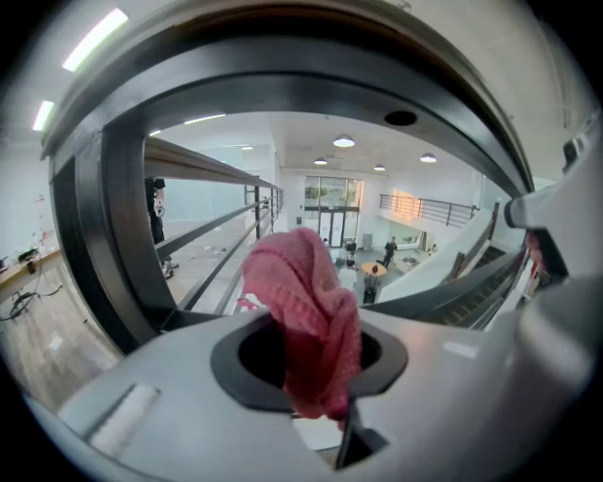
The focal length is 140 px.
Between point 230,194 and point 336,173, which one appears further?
point 336,173

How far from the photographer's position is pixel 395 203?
6815mm

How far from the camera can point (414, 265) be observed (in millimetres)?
5888

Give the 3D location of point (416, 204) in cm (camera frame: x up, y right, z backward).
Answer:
(137.6, 514.4, -537.6)

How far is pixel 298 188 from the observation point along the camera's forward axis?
734.1 centimetres

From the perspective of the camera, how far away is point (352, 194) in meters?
8.14

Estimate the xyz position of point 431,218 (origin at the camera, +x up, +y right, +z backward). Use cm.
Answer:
(65.4, 521.7, -459.2)

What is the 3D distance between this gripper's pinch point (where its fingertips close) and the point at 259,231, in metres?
1.30

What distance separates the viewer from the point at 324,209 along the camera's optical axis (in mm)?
8166

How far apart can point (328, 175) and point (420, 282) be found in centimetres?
695.8

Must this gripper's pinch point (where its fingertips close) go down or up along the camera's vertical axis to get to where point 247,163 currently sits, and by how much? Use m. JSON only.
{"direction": "up", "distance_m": 3.408}

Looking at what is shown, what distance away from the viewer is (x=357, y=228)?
28.248ft

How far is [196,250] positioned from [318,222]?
276.14 inches

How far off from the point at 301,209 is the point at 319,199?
124.2 centimetres

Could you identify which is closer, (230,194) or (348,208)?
(230,194)

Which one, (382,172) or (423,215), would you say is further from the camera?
(382,172)

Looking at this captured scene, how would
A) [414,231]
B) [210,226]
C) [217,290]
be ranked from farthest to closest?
[414,231], [217,290], [210,226]

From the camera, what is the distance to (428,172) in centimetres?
461.6

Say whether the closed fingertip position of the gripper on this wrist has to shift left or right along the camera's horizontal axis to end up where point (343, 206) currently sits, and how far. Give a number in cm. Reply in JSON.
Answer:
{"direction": "right", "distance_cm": 238.4}

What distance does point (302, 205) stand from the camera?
25.080ft

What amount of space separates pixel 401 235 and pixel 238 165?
10.72 m

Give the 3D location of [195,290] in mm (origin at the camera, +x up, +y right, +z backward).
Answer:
(-169, -329, -354)

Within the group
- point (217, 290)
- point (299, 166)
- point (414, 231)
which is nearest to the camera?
point (217, 290)

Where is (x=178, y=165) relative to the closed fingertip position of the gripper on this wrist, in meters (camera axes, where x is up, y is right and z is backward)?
(0.231, -0.326, -0.159)

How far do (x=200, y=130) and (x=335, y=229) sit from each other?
804.9 cm

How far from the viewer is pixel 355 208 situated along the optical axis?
330.88 inches

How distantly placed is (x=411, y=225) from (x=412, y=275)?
4.87 meters
